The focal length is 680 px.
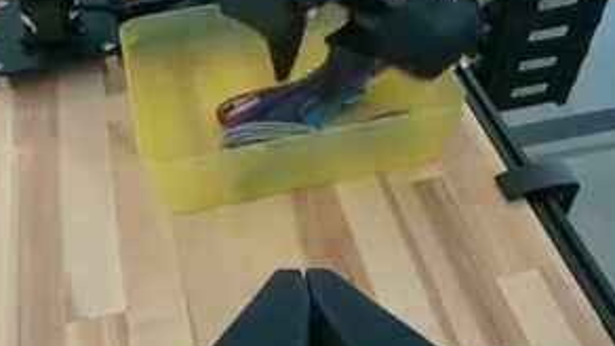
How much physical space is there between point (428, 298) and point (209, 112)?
26.0 cm

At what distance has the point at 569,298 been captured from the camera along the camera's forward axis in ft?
1.630

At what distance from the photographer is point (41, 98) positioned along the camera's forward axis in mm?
638

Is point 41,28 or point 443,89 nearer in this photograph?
point 443,89

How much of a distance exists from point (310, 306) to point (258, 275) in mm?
423

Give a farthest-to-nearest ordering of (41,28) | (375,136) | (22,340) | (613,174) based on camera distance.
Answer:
(613,174)
(41,28)
(375,136)
(22,340)

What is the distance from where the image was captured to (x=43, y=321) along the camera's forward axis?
0.477 meters

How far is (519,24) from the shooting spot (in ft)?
2.576

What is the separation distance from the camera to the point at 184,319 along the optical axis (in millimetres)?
480

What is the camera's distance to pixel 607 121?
6.143ft

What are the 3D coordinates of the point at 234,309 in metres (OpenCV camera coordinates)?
(-0.053, 0.098, 0.488)

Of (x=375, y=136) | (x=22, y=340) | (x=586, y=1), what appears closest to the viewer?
(x=22, y=340)

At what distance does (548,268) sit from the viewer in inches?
20.20

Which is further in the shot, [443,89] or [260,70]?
[260,70]

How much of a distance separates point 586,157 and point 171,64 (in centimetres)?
142.1

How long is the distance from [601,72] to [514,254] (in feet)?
5.454

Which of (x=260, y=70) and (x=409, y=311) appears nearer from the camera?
(x=409, y=311)

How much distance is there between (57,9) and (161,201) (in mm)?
237

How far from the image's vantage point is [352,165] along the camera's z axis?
557 millimetres

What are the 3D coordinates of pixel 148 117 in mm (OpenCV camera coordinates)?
(-146, -50, 611)

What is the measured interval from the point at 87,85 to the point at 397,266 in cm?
34.8

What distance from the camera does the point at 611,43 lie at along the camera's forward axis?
209.3cm

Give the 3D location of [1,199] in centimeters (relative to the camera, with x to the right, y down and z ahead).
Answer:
(-25.9, 2.2, 55.3)
